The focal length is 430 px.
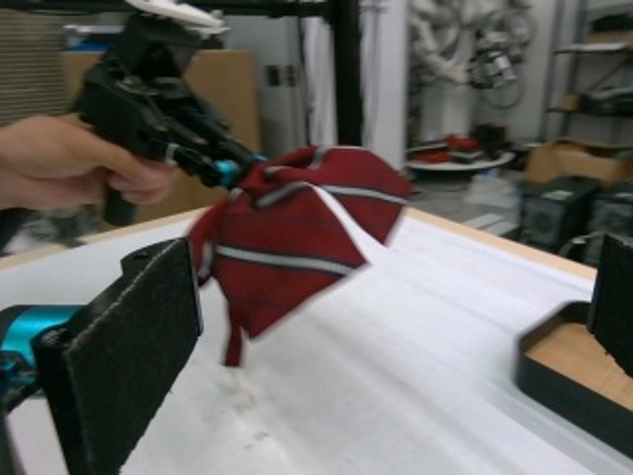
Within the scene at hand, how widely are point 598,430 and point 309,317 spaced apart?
0.751 feet

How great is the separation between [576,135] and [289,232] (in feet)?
10.56

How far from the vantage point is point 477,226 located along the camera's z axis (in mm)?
1760

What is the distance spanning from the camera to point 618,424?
0.23 m

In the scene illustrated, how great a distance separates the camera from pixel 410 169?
3.01 meters

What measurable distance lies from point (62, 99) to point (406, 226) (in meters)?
2.14

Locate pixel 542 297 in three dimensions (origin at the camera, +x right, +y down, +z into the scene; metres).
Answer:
(0.211, 0.056, 0.385)

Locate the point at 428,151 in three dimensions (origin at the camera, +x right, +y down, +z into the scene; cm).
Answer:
(78.6, -60.2, 295.9)

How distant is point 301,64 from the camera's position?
1.40 meters

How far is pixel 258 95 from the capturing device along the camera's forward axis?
8.021ft

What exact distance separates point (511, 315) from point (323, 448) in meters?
0.21

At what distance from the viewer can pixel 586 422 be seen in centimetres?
24.7

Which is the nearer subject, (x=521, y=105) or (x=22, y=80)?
(x=22, y=80)

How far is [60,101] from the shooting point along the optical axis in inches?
83.32

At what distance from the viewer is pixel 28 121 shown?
0.925ft

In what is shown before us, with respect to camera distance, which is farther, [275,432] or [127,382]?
[275,432]

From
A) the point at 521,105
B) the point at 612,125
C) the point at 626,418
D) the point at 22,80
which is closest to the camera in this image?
the point at 626,418
